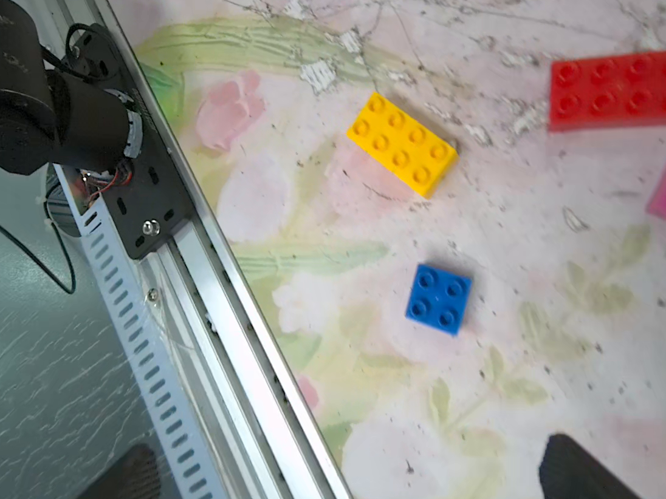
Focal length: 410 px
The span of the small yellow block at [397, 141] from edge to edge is 3.2 cm.
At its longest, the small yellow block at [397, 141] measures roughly 6.3 cm.
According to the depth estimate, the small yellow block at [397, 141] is 24.8 cm from the camera.
